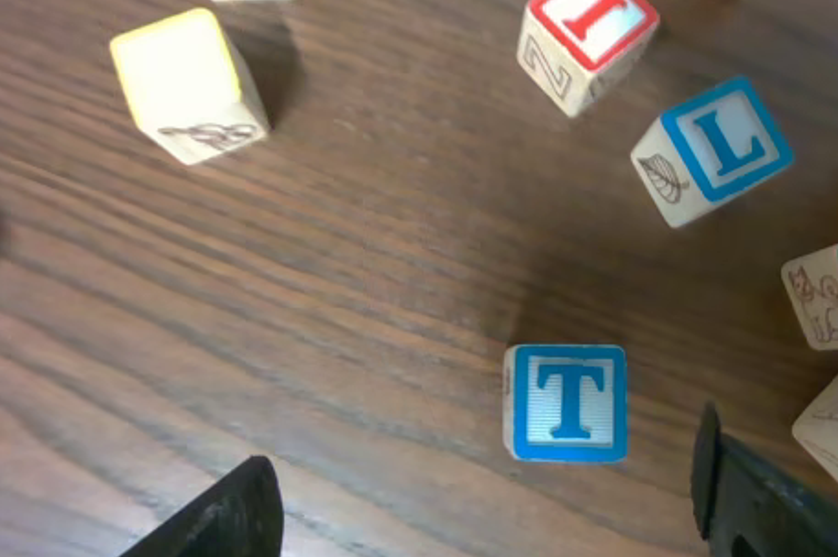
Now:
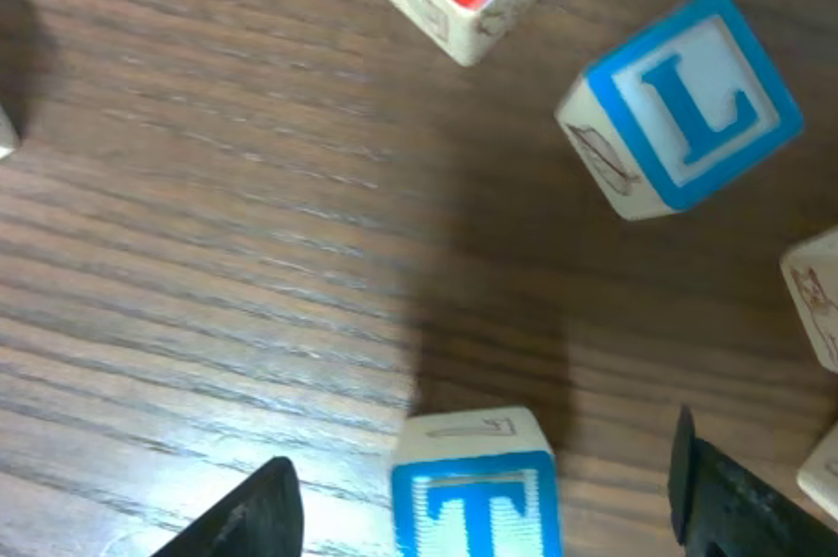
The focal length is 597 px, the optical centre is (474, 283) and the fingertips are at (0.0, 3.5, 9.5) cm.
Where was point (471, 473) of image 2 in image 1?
[569, 357]
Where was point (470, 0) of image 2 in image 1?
[591, 68]
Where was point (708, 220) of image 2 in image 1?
[732, 233]
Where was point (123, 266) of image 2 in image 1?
[324, 221]
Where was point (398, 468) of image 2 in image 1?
[519, 349]
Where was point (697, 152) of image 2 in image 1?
[726, 169]
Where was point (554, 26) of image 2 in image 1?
[631, 101]
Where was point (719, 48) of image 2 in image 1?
[742, 110]
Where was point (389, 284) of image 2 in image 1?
[506, 254]
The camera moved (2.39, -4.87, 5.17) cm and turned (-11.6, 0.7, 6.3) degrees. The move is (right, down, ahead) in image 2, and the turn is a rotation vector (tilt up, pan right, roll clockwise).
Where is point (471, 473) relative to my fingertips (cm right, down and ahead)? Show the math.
Match in image 1: (569, 357)
Lens distortion: small
Without the rotation = (569, 357) rotated by (11.6, -0.7, -6.3) degrees = (562, 225)
Shift in y = 225 - 473 = -248 px
Pixels from centre = 225 - 283 = -58 px
Depth = (focal length * move down - pixels from centre * move ahead) / shift = (597 * (-4.87) - (-58) * 5.17) / (-248) = (-2907.39 - (-299.86)) / (-248) = -2607.53 / (-248) = 10.5 cm
Right of the camera = (x - centre x) * depth / focal length = (471 - 474) * 10.5 / 597 = -0.1 cm
Down from the camera = (y - centre y) * depth / focal length = (473 - 283) * 10.5 / 597 = 3.3 cm
From the fingertips = (right, down, depth) - fingertips = (-0.1, 3.3, 10.5) - (0.0, 3.5, 9.5) = (-0.1, -0.2, 1.0) cm
Between the fingers? maybe
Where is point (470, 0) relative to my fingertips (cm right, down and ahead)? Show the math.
Match in image 1: (591, 68)
Lens distortion: small
Without the rotation = (591, 68) rotated by (11.6, -0.7, -6.3) degrees = (561, -94)
Shift in y = -94 - 0 = -94 px
Pixels from centre = -94 - 283 = -377 px
Depth = (focal length * move down - pixels from centre * move ahead) / shift = (597 * (-4.87) - (-377) * 5.17) / (-94) = (-2907.39 - (-1949.09)) / (-94) = -958.3 / (-94) = 10.2 cm
Right of the camera = (x - centre x) * depth / focal length = (470 - 474) * 10.2 / 597 = -0.1 cm
Down from the camera = (y - centre y) * depth / focal length = (0 - 283) * 10.2 / 597 = -4.8 cm
From the fingertips = (right, down, depth) - fingertips = (-0.1, -4.8, 10.2) - (0.0, 3.5, 9.5) = (-0.1, -8.3, 0.7) cm
Between the fingers? no
